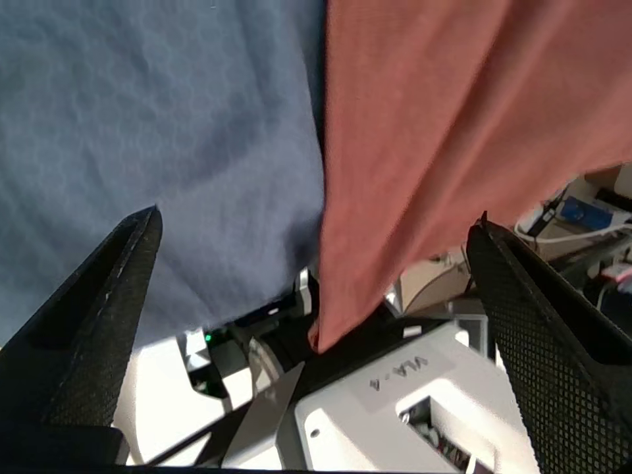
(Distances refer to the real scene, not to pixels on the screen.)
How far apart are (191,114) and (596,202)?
4.592 feet

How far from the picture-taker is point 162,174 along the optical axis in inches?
6.20

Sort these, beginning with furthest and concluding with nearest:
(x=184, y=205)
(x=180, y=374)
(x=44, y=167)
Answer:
(x=180, y=374) > (x=184, y=205) > (x=44, y=167)

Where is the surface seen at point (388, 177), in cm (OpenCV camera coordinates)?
(3.9, -3.2, 23.9)

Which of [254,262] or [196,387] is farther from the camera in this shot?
[196,387]

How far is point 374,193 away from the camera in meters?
0.240

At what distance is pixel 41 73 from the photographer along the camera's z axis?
0.379ft

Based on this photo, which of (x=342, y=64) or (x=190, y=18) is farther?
(x=342, y=64)

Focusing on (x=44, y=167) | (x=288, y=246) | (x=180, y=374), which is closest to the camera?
(x=44, y=167)

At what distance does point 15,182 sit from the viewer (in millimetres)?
119

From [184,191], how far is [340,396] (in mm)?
269

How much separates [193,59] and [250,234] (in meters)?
0.091

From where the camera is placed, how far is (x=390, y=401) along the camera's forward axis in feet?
1.204

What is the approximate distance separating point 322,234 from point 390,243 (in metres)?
0.057

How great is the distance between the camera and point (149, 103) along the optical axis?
0.463 ft

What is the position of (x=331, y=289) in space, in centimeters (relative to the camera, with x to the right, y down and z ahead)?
(0.8, 3.1, 25.4)

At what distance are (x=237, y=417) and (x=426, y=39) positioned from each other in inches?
12.83

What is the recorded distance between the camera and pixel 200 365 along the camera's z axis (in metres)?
0.659

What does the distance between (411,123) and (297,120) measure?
0.243 feet

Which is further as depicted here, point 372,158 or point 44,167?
point 372,158

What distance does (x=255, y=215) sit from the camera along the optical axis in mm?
205

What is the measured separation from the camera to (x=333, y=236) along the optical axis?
238 millimetres

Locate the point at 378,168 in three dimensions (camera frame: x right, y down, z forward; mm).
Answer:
(32, -36, 232)
